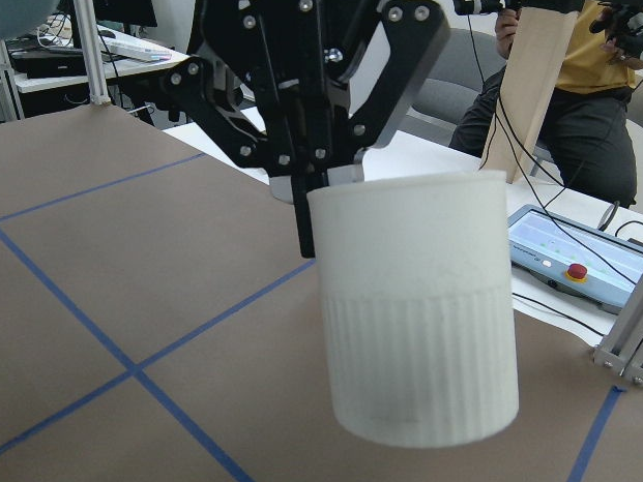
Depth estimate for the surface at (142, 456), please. Roughly 0.431 m.
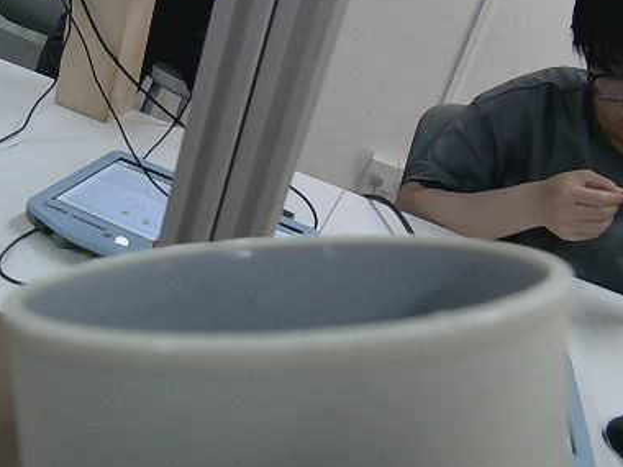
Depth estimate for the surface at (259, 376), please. Roughly 0.098 m.
